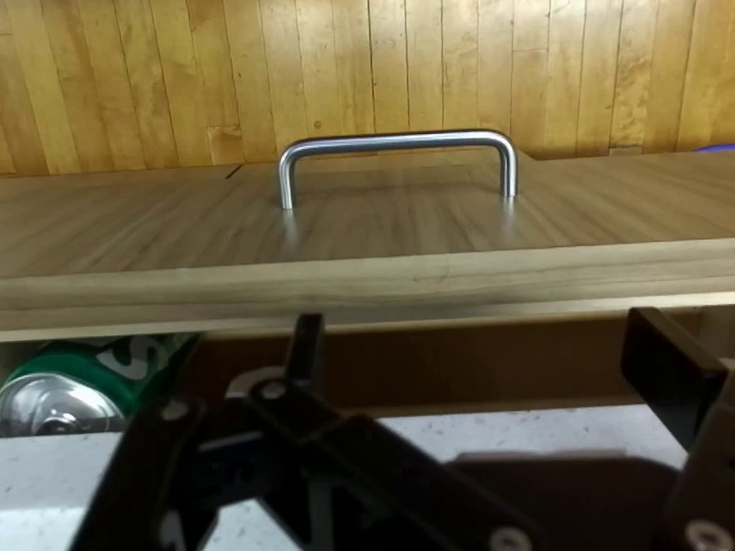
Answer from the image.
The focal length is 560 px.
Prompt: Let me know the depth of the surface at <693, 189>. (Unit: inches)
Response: Approx. 9.8 inches

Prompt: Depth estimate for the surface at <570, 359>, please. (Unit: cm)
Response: Approx. 29.8 centimeters

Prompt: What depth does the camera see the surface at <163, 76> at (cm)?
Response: Approx. 92.9 centimeters

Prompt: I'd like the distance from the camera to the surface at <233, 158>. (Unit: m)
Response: Approx. 0.978 meters

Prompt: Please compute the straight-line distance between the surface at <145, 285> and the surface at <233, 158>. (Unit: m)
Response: Approx. 0.827 meters

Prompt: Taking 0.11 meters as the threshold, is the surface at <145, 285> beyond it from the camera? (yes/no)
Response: Yes

